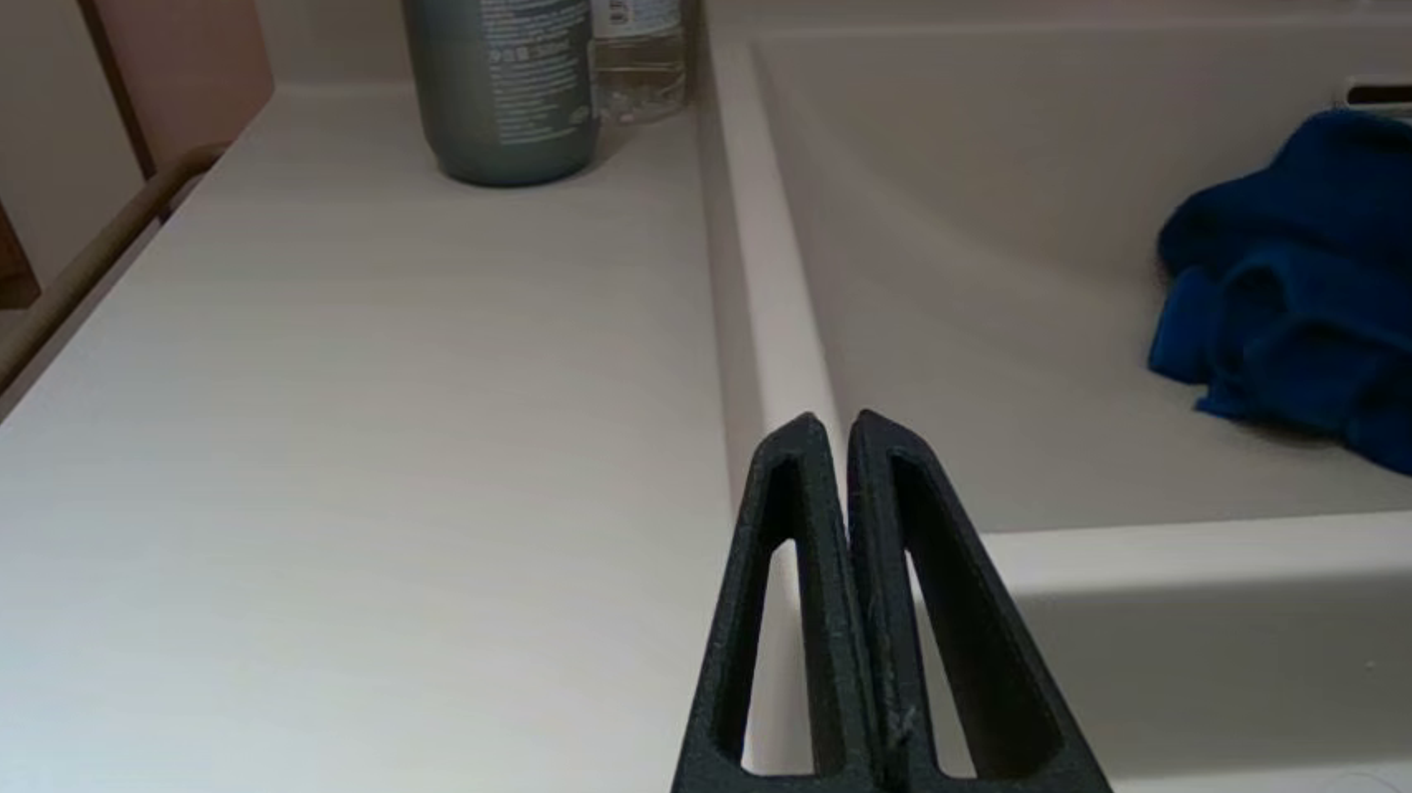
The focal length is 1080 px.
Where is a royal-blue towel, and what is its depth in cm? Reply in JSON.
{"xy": [1336, 294], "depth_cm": 38.7}
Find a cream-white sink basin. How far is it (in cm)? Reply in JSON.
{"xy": [1006, 304], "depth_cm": 47.6}
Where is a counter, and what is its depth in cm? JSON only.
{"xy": [262, 470], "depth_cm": 31.1}
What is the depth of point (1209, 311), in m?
0.428
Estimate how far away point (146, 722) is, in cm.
24.0
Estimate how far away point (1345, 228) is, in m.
0.403
